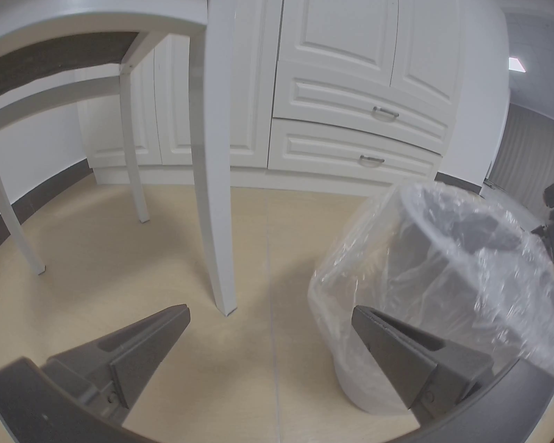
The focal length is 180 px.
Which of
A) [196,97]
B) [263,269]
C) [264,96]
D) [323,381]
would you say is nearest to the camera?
[196,97]

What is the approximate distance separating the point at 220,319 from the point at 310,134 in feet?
1.951

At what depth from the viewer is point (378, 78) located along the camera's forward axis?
1.524ft

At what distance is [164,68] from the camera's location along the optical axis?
1.317 ft

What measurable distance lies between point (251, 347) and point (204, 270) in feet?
0.584

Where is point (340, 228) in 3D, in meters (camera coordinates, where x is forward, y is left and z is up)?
(0.523, -0.188, -0.020)

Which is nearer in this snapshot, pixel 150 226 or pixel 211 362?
pixel 211 362

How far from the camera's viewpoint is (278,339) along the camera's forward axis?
247 mm

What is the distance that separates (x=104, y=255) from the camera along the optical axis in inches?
12.34

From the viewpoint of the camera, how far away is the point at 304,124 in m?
0.558

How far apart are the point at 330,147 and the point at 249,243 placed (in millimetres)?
450

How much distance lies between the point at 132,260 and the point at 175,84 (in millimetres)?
543

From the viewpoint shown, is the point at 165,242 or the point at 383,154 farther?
the point at 383,154

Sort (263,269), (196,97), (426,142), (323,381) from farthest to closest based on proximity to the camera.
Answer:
(426,142), (263,269), (323,381), (196,97)

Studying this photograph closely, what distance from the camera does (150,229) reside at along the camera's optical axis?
0.416 metres

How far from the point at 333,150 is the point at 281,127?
0.206 metres

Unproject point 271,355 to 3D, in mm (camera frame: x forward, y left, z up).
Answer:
(224, 5, -195)

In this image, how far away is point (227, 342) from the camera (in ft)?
0.762

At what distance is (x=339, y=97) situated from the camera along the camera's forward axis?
0.502 metres

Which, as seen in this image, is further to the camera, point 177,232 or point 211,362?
point 177,232

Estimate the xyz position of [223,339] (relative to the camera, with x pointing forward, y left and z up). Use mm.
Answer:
(235, 79, -179)

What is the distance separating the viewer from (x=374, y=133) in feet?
1.886

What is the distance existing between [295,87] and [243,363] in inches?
26.96
